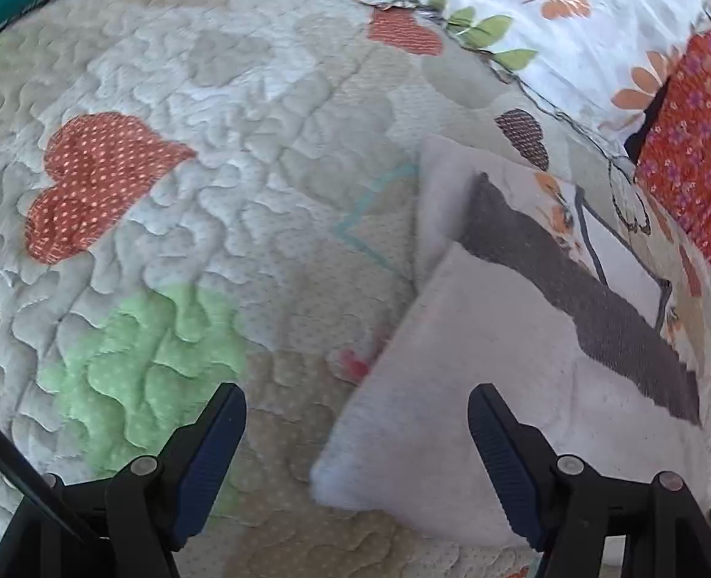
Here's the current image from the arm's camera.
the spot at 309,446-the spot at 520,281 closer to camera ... spot at 309,446
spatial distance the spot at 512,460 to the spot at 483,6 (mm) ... 424
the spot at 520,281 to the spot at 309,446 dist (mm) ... 137
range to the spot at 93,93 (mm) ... 152
